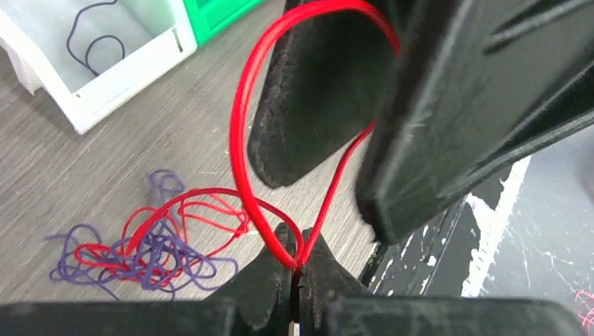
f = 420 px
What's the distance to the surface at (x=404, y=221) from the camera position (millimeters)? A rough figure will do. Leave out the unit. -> 69
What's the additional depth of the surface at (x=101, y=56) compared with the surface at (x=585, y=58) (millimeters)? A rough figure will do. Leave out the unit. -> 259
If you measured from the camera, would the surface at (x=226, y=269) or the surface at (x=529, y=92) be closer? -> surface at (x=529, y=92)
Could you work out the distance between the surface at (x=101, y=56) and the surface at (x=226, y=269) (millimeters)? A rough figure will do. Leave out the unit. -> 205
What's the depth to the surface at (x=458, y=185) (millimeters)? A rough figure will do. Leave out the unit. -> 75
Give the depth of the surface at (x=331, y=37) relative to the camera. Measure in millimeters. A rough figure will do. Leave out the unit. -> 100
